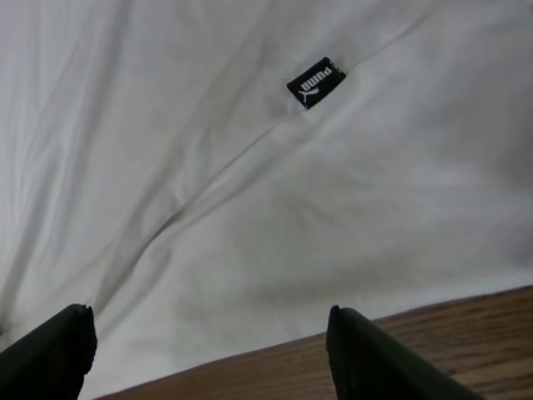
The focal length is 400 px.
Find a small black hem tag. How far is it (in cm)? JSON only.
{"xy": [316, 81], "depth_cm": 13.3}
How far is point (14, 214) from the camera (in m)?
0.332
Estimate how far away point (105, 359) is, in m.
0.278
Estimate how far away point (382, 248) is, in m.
0.140
